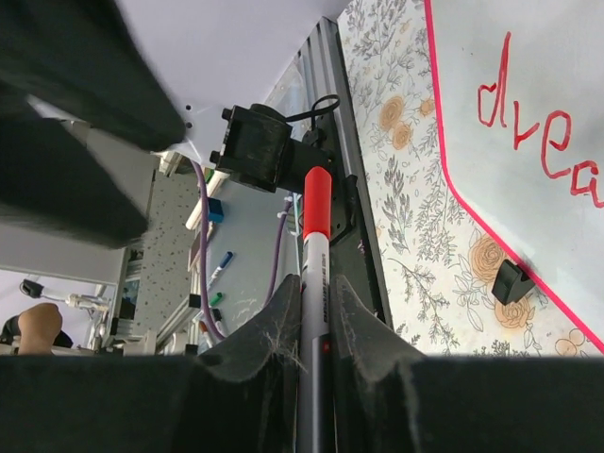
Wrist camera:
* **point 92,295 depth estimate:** 246.6 cm
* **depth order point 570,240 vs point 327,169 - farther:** point 327,169
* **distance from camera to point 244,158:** 43.7 cm
